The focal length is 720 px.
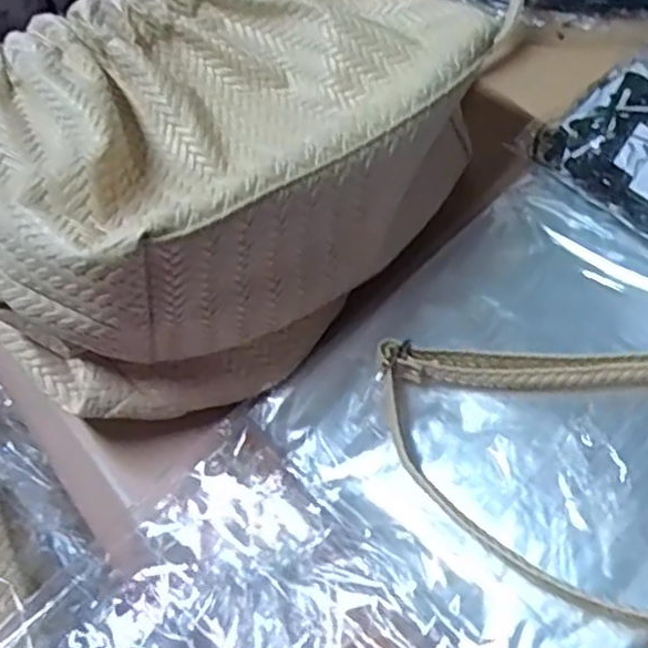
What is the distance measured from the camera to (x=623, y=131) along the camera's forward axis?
0.43 m

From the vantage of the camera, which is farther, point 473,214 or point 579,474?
point 473,214

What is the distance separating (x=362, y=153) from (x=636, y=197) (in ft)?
0.62

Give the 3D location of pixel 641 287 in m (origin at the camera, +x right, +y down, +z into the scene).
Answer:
(0.191, -0.022, 0.412)

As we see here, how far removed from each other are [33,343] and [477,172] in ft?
0.93

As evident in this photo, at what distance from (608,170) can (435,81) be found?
0.13 m

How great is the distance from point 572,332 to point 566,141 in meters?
0.13

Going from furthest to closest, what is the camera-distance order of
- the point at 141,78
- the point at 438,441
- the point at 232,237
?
the point at 141,78, the point at 438,441, the point at 232,237

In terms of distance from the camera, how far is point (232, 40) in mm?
464

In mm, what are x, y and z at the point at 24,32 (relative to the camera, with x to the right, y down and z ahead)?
(-159, -159, 421)

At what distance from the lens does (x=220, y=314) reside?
35.0 centimetres

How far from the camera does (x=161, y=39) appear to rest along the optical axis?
0.46 metres

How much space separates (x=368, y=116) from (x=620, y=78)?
0.21 metres

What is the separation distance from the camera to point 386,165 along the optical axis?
0.35 meters

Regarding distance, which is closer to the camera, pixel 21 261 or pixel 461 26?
pixel 21 261

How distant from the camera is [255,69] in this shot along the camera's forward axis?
458mm

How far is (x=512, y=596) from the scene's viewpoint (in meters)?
0.35

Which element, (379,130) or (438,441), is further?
(438,441)

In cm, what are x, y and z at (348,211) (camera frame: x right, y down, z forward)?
(1.3, -5.4, 34.7)

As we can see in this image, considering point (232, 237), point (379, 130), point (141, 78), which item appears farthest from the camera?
point (141, 78)

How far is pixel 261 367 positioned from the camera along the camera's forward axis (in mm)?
405

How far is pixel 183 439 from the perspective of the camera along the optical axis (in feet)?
1.36

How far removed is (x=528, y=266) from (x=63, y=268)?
262 mm
